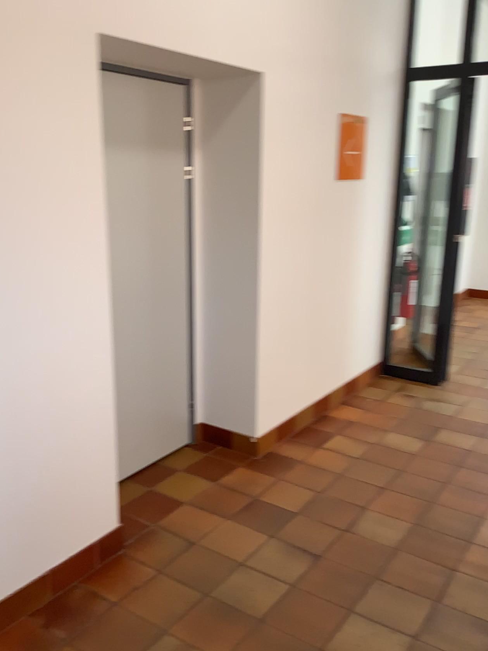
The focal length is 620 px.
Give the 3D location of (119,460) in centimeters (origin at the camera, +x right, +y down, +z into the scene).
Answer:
(-67, 72, 329)

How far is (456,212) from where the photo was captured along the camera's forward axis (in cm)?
471

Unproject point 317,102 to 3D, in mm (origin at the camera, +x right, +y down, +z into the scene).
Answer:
(429, -1307, 3633)

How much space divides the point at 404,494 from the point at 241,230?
1.65 m

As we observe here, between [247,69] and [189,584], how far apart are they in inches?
92.6

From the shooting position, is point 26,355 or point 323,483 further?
point 323,483

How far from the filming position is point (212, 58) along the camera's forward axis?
2.74m

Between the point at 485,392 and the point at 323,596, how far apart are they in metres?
2.80

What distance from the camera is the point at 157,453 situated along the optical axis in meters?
3.53

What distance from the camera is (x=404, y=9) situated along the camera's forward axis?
448 centimetres

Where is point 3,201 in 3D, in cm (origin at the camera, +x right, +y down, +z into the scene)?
(-78, -40, 200)

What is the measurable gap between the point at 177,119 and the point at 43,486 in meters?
2.00

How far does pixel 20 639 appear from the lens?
7.09 ft

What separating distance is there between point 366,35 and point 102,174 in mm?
2249

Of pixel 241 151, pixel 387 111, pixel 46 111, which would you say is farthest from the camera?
pixel 387 111

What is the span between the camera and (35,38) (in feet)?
6.58

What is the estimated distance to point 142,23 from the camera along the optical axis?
238 cm

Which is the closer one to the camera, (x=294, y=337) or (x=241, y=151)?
(x=241, y=151)

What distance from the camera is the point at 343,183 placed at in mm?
4072

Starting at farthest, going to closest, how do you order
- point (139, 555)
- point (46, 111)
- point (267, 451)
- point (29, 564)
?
point (267, 451), point (139, 555), point (29, 564), point (46, 111)

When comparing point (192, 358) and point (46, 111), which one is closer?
point (46, 111)

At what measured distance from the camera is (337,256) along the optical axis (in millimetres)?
4164

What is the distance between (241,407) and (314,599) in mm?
1396
